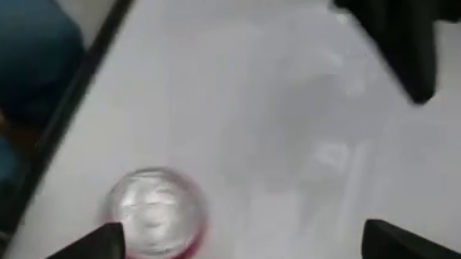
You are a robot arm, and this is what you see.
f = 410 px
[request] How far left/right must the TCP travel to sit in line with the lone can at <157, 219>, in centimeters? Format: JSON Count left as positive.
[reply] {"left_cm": 3.9}
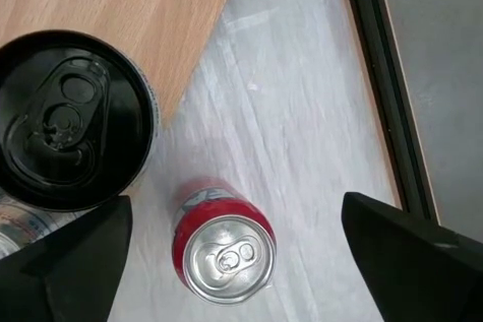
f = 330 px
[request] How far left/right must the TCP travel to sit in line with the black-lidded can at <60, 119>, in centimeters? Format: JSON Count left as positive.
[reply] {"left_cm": 5.6}
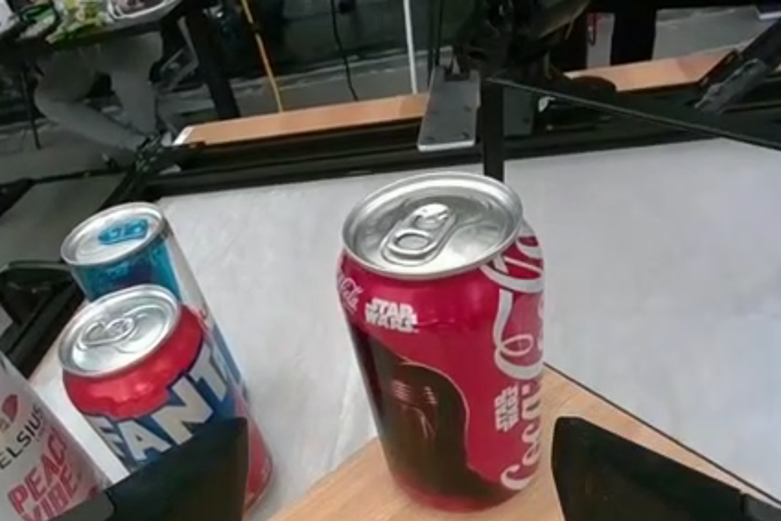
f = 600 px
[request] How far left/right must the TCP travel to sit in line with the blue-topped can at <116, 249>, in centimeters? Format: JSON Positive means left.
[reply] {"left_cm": 11.7}
